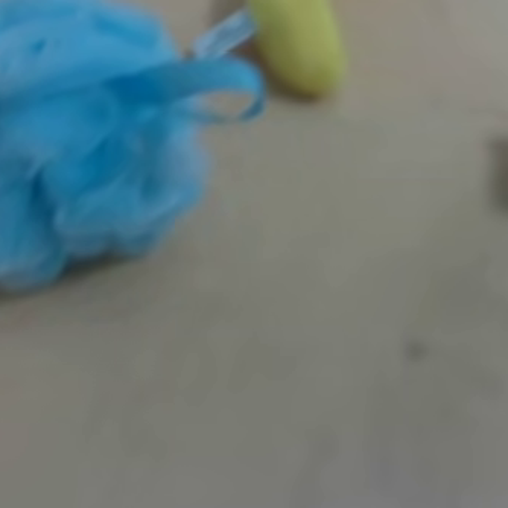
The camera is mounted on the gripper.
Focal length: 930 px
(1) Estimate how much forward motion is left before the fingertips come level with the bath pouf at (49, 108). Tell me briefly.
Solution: 27.2 cm along the approach axis.
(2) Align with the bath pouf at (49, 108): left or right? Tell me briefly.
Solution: Left for the bath pouf at (49, 108).
